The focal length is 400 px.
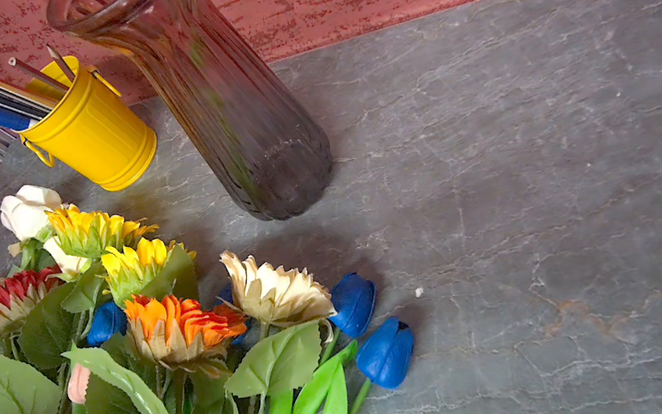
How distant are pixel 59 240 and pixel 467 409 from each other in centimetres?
37.7

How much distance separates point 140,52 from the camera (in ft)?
0.768

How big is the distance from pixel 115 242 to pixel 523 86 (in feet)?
1.276

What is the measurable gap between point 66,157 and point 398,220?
1.203ft

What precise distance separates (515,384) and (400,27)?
34.0cm

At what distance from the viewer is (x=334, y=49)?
46.0cm

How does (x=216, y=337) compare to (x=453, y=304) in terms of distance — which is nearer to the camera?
(x=216, y=337)

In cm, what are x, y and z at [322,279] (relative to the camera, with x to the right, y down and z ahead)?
(-0.7, 5.6, 33.3)

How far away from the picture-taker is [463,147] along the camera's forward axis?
13.46 inches

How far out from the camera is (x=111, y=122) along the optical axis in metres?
0.445

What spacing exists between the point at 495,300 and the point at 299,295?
13.5cm

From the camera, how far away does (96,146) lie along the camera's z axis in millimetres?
439

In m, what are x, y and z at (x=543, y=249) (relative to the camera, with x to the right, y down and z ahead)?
(0.148, 0.028, 0.281)

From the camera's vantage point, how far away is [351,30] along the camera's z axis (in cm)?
47.8

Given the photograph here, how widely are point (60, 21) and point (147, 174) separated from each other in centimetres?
28.4

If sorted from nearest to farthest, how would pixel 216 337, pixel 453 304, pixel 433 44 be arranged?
pixel 216 337, pixel 453 304, pixel 433 44

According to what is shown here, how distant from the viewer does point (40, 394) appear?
1.141ft

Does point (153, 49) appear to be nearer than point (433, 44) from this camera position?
Yes

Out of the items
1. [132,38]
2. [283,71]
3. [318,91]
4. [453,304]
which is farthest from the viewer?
[283,71]

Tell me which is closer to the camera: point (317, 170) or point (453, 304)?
point (453, 304)

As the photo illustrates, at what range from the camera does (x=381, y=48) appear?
433 millimetres

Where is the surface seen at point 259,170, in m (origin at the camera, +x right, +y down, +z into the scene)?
(-0.058, -0.027, 0.322)

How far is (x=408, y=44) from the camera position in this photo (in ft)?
1.378
